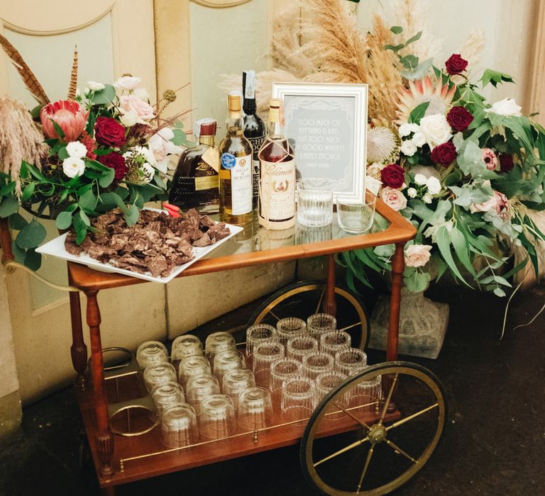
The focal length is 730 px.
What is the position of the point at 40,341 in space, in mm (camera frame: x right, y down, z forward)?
(-698, 280, 2191)

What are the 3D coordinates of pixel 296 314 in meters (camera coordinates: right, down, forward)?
(0.09, 0.26, 2.78)

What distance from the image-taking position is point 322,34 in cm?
224

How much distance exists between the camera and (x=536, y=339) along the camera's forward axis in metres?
2.67

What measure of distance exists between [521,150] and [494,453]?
94cm

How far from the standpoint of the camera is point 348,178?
1847mm

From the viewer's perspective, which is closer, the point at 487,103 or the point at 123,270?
the point at 123,270

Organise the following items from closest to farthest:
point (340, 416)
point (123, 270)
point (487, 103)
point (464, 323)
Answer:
point (123, 270), point (340, 416), point (487, 103), point (464, 323)

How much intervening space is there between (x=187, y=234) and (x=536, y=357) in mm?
1535

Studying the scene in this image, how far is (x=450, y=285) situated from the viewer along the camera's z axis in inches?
120

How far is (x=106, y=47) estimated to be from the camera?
2.09 meters

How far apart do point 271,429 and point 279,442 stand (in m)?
0.05

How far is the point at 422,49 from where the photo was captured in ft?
7.65

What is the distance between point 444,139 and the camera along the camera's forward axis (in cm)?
217

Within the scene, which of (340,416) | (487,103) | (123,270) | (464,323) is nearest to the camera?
(123,270)

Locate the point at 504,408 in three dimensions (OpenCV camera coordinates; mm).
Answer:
(727, 503, 2283)

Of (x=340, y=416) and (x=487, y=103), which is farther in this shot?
(x=487, y=103)

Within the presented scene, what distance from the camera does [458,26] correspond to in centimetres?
264

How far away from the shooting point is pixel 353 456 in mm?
2061

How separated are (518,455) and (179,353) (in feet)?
3.29

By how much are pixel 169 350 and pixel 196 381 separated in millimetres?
721

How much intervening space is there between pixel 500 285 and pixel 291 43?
1338 mm
